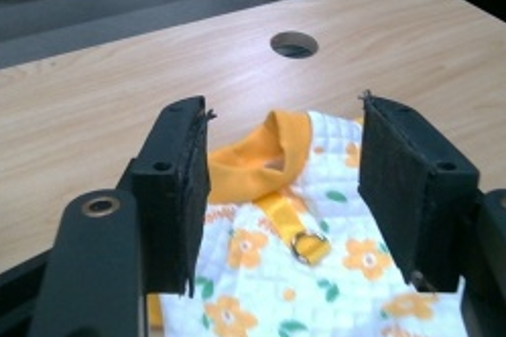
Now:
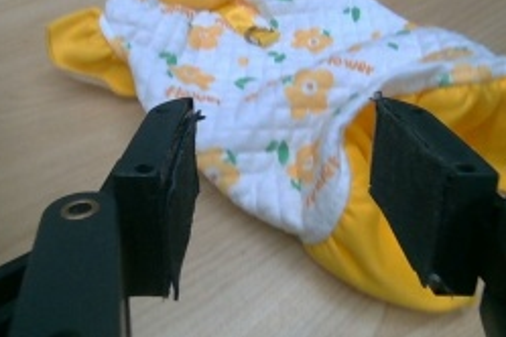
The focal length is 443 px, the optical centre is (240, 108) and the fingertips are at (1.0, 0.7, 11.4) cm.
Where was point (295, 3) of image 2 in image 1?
[349, 204]
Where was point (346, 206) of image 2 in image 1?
out of view
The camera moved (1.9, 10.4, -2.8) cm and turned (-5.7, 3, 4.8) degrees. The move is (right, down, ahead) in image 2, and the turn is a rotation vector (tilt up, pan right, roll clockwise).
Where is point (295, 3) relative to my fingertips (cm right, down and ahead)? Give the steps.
Same point in image 1: (349, 204)
Lens distortion: small
With the camera's turn undone = (349, 204) rotated by (5.7, -3, -4.8) degrees = (329, 150)
Shift in y = 150 - 3 = 147 px
Pixels from centre = 150 - 108 = 42 px
Depth = (focal length * move down - pixels from centre * move ahead) / shift = (443 * 10.4 - 42 * (-2.8)) / 147 = (4607.2 - (-117.6)) / 147 = 4724.8 / 147 = 32.1 cm
Right of the camera = (x - centre x) * depth / focal length = (295 - 240) * 32.1 / 443 = 4.0 cm
Down from the camera = (y - centre y) * depth / focal length = (3 - 108) * 32.1 / 443 = -7.6 cm
From the fingertips = (right, down, depth) - fingertips = (4.0, -7.6, 32.1) - (1.0, 0.7, 11.4) = (3.0, -8.3, 20.7) cm
Would the fingertips close on that exact spot? no
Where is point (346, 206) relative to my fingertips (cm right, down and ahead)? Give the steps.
Same point in image 1: out of view, so can't triangulate
Depth ≈ 19.1 cm
Right of the camera = (x - centre x) * depth / focal length = (346 - 240) * 19.1 / 443 = 4.6 cm
Down from the camera = (y - centre y) * depth / focal length = (206 - 108) * 19.1 / 443 = 4.2 cm
From the fingertips = (right, down, depth) - fingertips = (4.6, 4.2, 19.1) - (1.0, 0.7, 11.4) = (3.6, 3.5, 7.7) cm
Would the fingertips close on that exact spot? no
